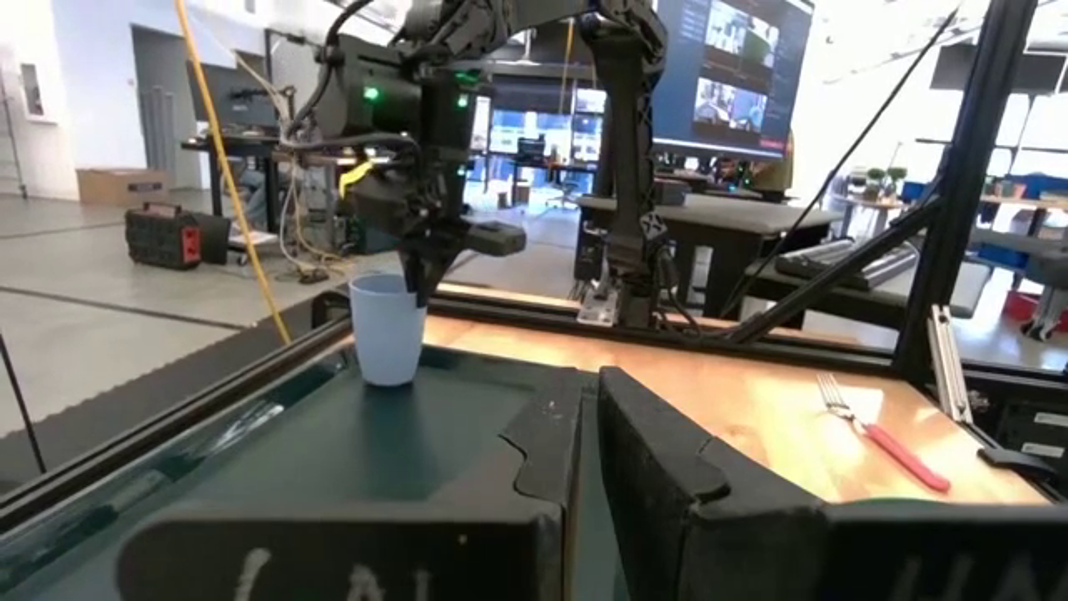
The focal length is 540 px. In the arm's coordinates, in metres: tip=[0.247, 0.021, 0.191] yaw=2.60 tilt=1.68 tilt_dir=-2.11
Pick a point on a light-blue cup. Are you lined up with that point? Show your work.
Light-blue cup: pixel (387, 328)
Spot straight below the gripper: below the image
Error right in the image ≈ -0.148 m
Error up in the image ≈ 0.399 m
Image right, in the arm's axes = (cos(yaw), sin(yaw)) = (cos(2.60), sin(2.60)) = (-0.857, 0.516)
Image up, in the arm's axes = (-sin(yaw), cos(yaw)) = (-0.516, -0.857)
Move = error right * image right + error up * image up = -0.148 * (-0.857, 0.516) + 0.399 * (-0.516, -0.857) = (-0.079, -0.418) m
New position = tip + move = (0.247, 0.021) + (-0.079, -0.418) = (0.168, -0.397) m
Length of the move = sqrt((-0.079)^2 + (-0.418)^2) = 0.425 m
Lined up (within 0.02 m)? 0.425 >= 0.02, so no
